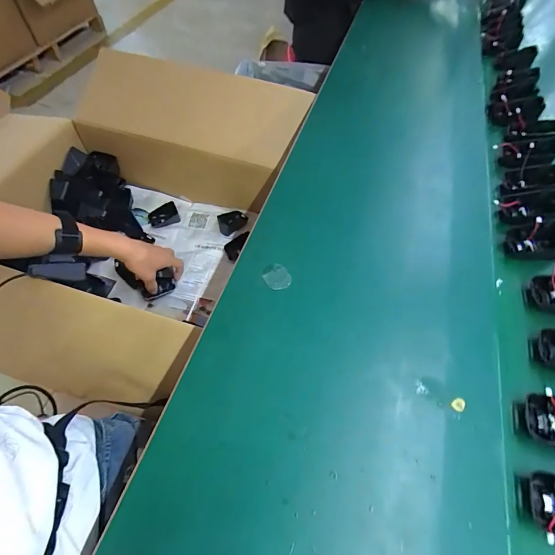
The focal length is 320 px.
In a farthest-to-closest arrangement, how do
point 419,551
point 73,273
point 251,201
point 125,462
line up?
point 251,201 → point 73,273 → point 125,462 → point 419,551

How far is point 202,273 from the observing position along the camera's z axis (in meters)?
0.69

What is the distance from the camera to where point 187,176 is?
28.22 inches

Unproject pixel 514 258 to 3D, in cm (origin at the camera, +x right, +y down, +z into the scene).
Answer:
(29.6, -2.3, 40.1)

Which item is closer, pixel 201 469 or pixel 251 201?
pixel 201 469

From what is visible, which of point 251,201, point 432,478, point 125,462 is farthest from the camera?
point 251,201

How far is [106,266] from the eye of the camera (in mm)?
690

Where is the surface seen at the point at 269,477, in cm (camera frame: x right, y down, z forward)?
(-0.6, 16.8, 27.1)

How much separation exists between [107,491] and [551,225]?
61.0 cm

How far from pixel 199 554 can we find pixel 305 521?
0.282ft

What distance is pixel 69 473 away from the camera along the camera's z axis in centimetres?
34.4

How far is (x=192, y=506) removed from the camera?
0.887ft

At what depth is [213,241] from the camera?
0.74 meters

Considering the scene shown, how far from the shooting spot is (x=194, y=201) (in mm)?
785

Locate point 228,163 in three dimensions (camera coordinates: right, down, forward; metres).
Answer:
(-0.099, -0.231, 0.655)

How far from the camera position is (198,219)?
0.77m

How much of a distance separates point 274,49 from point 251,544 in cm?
171.7

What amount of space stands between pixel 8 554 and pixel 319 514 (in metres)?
0.25

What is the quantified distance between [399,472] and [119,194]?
31.36 inches

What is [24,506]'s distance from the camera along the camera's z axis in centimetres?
28.4

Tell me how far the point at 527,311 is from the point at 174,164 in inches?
26.66

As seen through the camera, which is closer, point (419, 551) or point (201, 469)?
point (419, 551)

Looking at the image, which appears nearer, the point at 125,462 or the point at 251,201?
the point at 125,462
